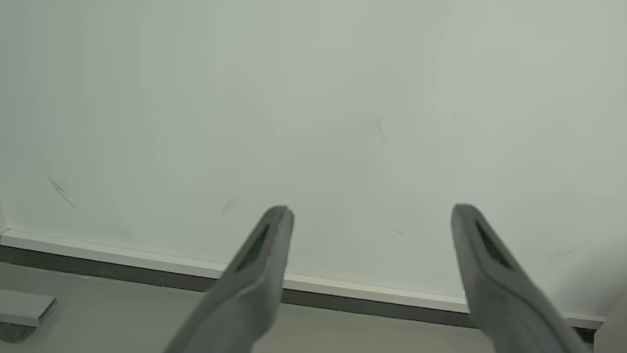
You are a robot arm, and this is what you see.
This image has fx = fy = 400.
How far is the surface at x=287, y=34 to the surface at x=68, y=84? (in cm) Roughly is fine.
Around 29 cm.
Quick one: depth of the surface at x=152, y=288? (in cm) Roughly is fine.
69 cm from the camera.
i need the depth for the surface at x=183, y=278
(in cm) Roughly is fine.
Somewhere near 69 cm.
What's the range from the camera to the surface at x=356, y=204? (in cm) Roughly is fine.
I'd say 60 cm.
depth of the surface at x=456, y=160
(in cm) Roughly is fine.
Around 54 cm.
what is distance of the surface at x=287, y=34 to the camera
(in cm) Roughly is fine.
48 cm from the camera.
